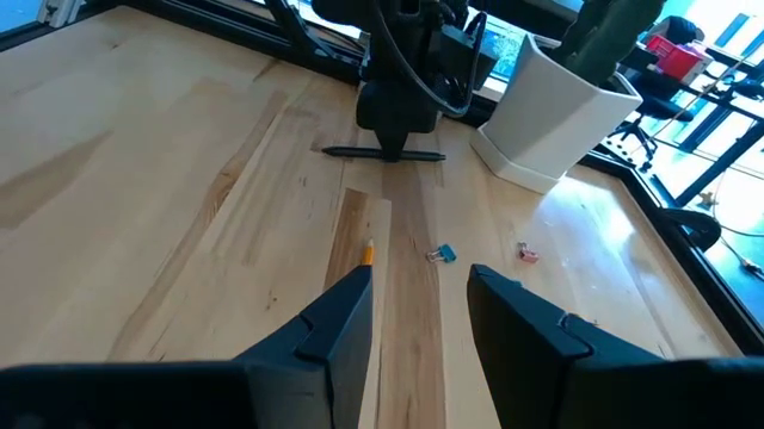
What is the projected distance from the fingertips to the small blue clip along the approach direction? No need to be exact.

Estimated 200 mm.

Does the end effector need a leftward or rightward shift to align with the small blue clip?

Right, as far as I can tell.

